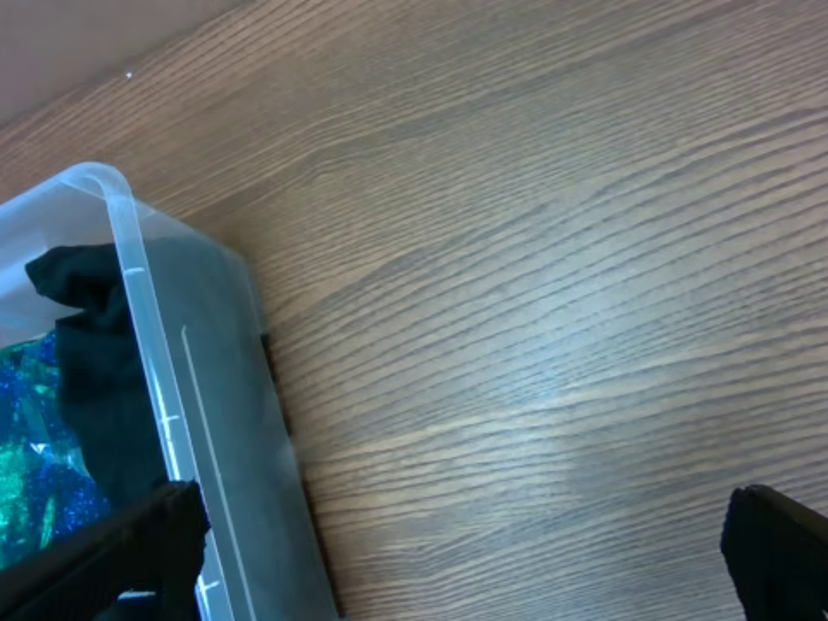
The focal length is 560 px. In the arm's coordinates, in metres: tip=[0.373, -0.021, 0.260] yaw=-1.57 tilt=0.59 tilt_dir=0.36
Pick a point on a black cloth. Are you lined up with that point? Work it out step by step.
Black cloth: pixel (107, 413)
Where the gripper would land: (566, 413)
Gap right in the image: about -0.277 m
Gap up in the image: about -0.001 m
Image right, in the arm's axes = (cos(yaw), sin(yaw)) = (cos(-1.57), sin(-1.57)) = (0.001, -1.000)
Image up, in the arm's axes = (-sin(yaw), cos(yaw)) = (1.000, 0.001)
Move = gap right * image right + gap up * image up = -0.277 * (0.001, -1.000) + (-0.001) * (1.000, 0.001) = (-0.001, 0.277) m
Goal = tip + move = (0.373, -0.021) + (-0.001, 0.277) = (0.372, 0.256) m
Distance to move = sqrt((-0.001)^2 + 0.277^2) = 0.277 m
Lined up (within 0.02 m)? 0.277 >= 0.02, so no
